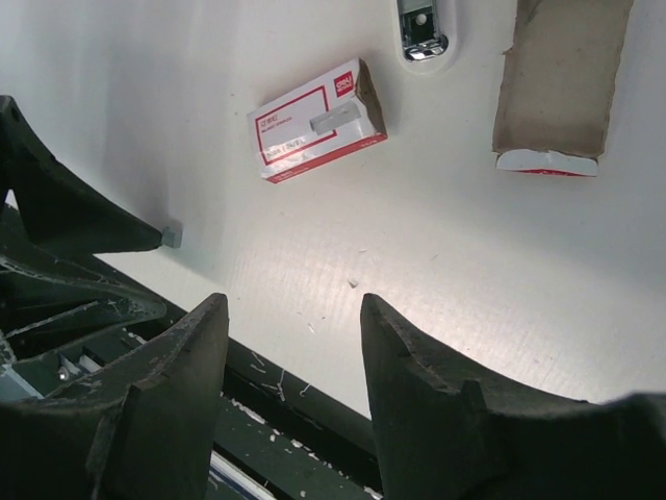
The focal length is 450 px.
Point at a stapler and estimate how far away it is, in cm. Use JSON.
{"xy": [421, 29], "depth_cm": 18.6}
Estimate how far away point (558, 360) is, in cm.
19.6
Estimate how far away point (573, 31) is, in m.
0.17
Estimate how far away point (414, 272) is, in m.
0.22
